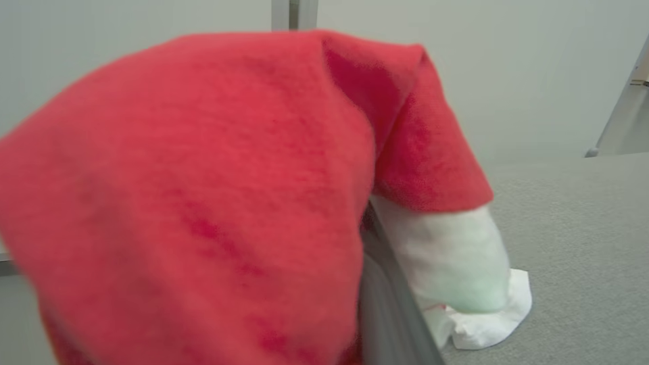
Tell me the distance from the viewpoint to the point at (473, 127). 85.6 centimeters
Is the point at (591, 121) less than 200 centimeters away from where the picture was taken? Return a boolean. True
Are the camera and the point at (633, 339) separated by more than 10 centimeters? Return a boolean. True
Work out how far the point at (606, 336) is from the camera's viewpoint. 28.7 centimeters
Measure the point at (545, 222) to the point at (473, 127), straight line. 48.4 centimeters
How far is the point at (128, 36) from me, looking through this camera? 54.3 centimeters
